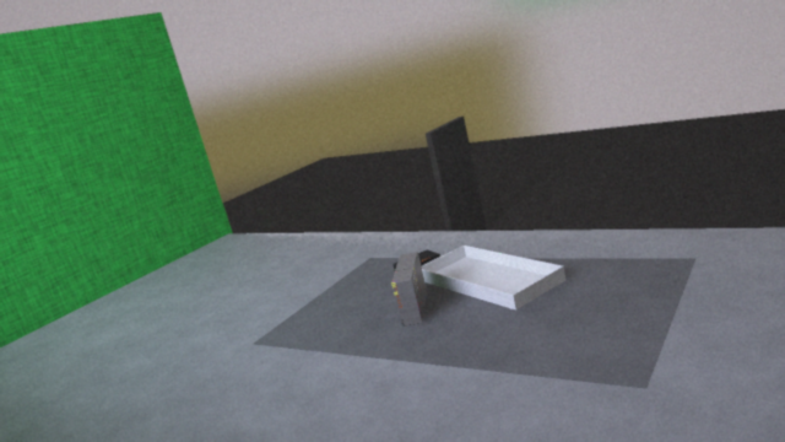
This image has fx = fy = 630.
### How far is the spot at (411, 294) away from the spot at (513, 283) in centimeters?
roughly 17 cm

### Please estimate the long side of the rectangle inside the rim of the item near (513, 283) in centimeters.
roughly 22 cm

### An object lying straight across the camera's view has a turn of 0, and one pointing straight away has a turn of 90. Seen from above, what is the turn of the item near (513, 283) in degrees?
roughly 55 degrees

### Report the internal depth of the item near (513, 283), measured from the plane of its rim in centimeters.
roughly 2 cm

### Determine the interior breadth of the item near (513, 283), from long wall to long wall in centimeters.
roughly 10 cm

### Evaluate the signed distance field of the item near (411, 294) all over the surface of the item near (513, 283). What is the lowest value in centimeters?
roughly 2 cm

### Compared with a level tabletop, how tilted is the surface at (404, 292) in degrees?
roughly 90 degrees

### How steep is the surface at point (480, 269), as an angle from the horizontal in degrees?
roughly 0 degrees

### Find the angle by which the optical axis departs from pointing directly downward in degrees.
roughly 74 degrees

